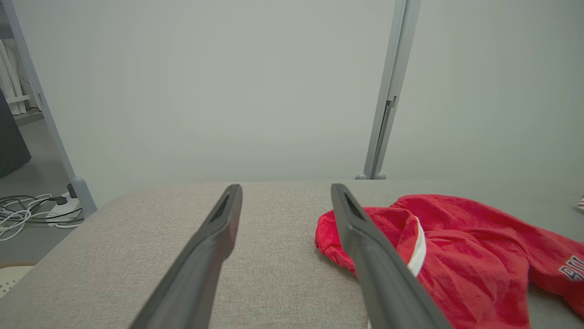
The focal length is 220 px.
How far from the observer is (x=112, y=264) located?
263mm

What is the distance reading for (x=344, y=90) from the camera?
26.23 inches

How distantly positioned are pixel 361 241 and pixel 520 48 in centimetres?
98.2

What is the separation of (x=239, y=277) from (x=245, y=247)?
4.5cm

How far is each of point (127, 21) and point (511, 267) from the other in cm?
85.4

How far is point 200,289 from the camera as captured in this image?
6.1 centimetres

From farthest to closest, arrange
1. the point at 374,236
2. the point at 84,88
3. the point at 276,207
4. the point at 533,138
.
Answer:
the point at 533,138 > the point at 84,88 > the point at 276,207 > the point at 374,236

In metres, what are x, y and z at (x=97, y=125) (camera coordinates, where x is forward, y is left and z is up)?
(0.638, 0.578, 0.142)

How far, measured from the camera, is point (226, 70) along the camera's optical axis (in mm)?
613

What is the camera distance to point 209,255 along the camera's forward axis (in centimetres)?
6.9

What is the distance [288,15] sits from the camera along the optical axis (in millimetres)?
570

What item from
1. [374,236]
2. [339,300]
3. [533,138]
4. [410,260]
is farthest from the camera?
[533,138]

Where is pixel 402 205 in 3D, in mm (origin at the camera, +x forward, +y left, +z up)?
(318, -157, -45)

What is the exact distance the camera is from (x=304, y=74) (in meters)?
0.638

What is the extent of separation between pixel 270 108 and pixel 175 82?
272 millimetres

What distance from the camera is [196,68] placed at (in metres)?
0.603

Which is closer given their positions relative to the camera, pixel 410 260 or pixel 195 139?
pixel 410 260

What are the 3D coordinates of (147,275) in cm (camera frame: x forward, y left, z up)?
(24.9, 16.7, -11.6)

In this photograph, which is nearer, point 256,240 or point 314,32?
point 256,240

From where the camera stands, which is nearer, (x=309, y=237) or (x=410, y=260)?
(x=410, y=260)

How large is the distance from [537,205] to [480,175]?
1.680 feet

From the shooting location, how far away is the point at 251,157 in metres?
0.730

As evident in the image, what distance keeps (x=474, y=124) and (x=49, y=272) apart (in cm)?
108.5
